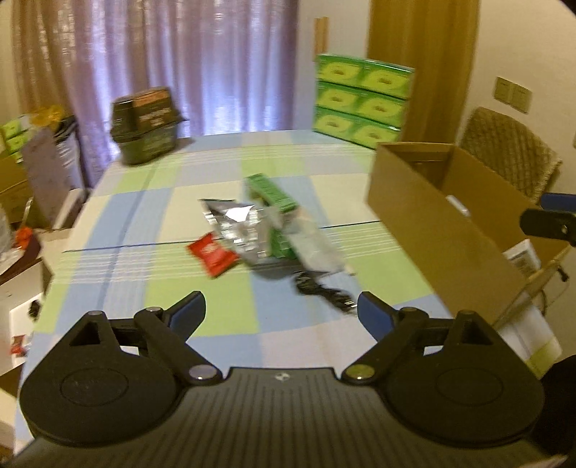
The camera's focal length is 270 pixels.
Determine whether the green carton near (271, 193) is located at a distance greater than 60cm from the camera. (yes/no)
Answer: no
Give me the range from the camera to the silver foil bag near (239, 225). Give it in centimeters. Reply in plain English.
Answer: 38.9cm from the camera.
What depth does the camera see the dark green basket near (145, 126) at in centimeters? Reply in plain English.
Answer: Around 54.1cm.
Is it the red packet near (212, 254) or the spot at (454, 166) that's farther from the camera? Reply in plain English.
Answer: I'd go with the spot at (454, 166).
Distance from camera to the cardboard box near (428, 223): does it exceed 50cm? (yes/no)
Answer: no
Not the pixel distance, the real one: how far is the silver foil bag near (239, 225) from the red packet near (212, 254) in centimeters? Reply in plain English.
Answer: Approximately 5.8cm.
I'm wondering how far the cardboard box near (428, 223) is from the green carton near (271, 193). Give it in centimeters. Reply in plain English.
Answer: Best guess: 24.0cm.
